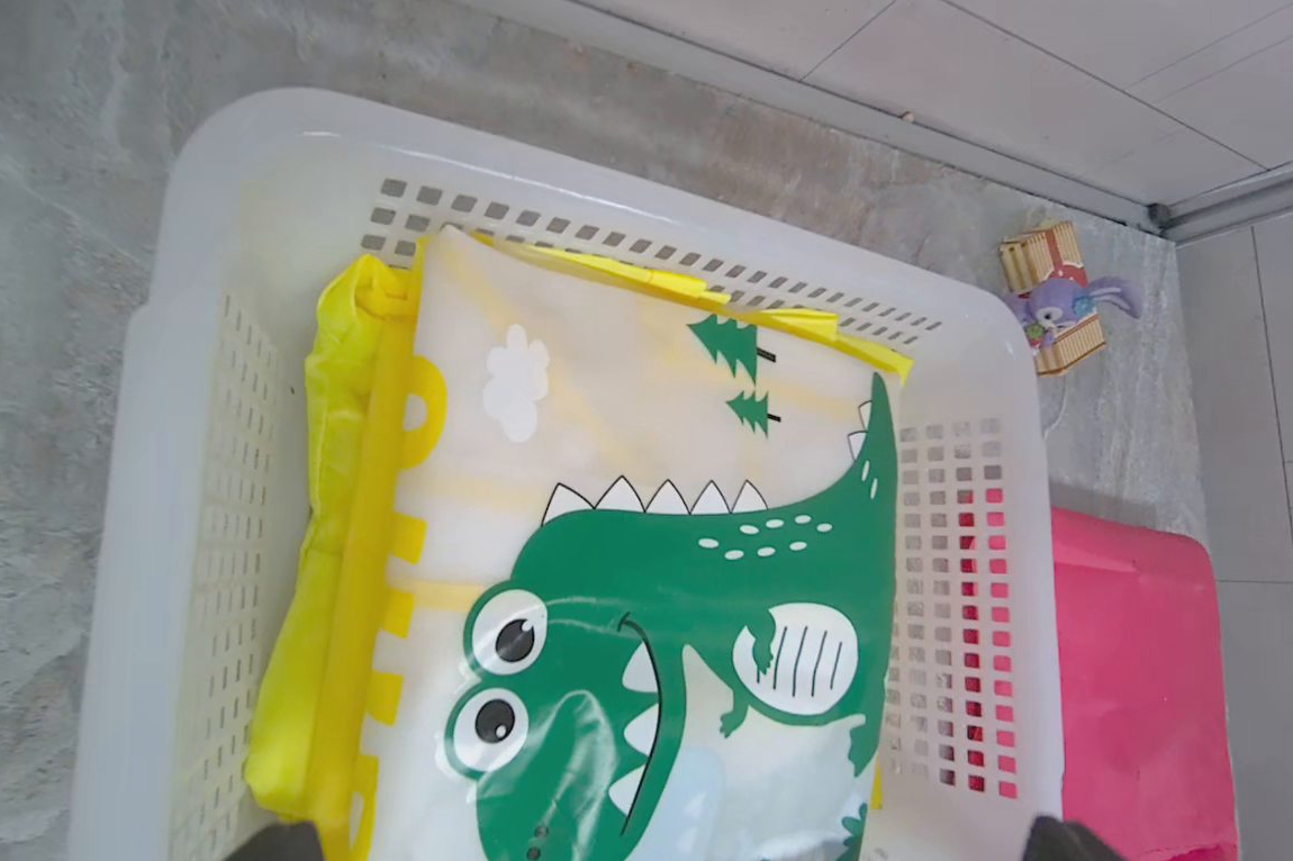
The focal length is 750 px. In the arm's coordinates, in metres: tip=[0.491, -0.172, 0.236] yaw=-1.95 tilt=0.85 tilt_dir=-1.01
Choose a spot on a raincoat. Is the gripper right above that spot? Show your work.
Raincoat: pixel (643, 603)
Spot straight below the gripper: (402, 681)
Gap right in the image ≈ 0.075 m
Gap up in the image ≈ 0.018 m
Image right, in the arm's axes = (cos(yaw), sin(yaw)) = (cos(-1.95), sin(-1.95)) = (-0.370, -0.929)
Image up, in the arm's axes = (-sin(yaw), cos(yaw)) = (0.929, -0.370)
Move = gap right × image right + gap up × image up = 0.075 × (-0.370, -0.929) + 0.018 × (0.929, -0.370) = (-0.011, -0.076) m
Goal = tip + move = (0.491, -0.172) + (-0.011, -0.076) = (0.480, -0.248) m
Distance to move = √((-0.011)² + (-0.076)²) = 0.077 m
Lined up (within 0.02 m)? 0.077 ≥ 0.02, so no
